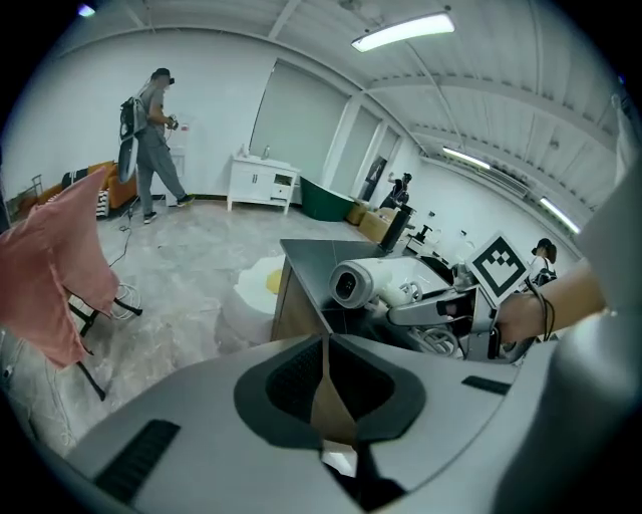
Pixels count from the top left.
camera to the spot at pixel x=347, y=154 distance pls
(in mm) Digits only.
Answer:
3032
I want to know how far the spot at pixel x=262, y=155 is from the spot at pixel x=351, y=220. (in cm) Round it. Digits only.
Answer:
222
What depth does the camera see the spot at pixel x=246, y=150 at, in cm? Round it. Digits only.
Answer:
199
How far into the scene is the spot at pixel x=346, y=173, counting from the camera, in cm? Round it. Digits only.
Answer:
334
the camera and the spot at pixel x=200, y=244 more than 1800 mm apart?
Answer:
no
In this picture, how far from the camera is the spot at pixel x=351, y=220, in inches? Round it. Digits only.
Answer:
131
